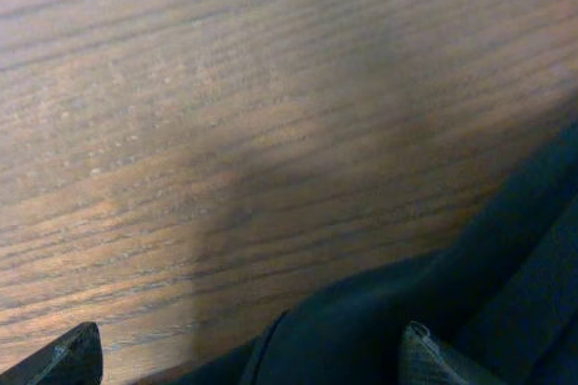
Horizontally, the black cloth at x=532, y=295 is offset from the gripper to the right.
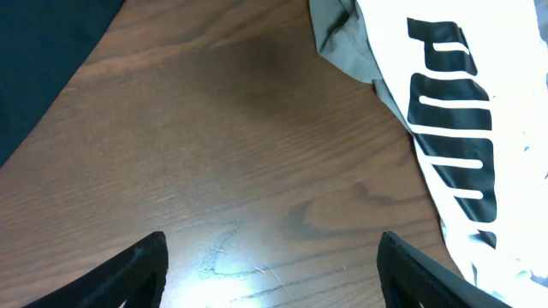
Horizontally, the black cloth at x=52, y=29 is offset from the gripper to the left.
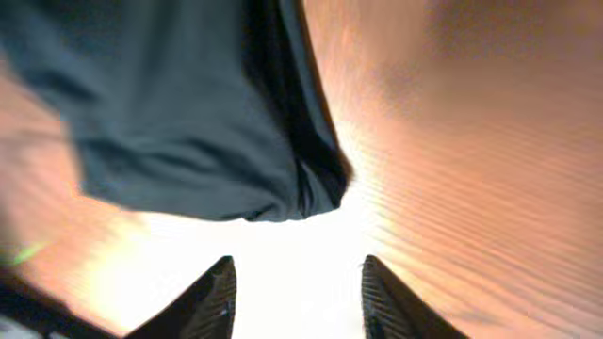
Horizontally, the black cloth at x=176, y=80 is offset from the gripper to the left.
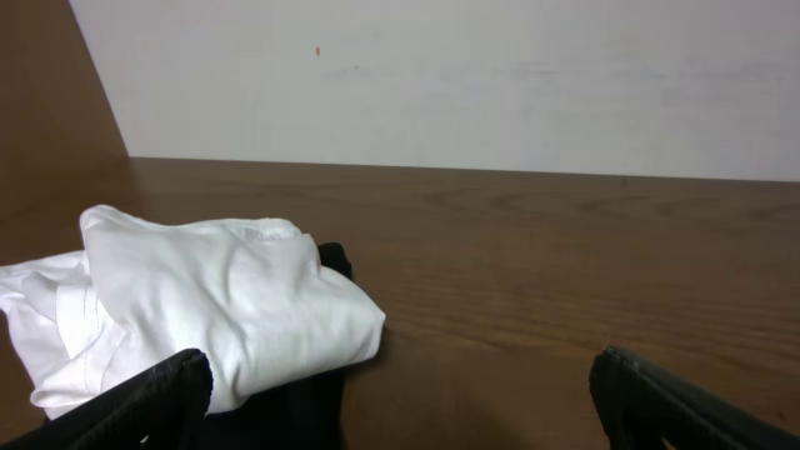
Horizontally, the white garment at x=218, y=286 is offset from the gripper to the left.
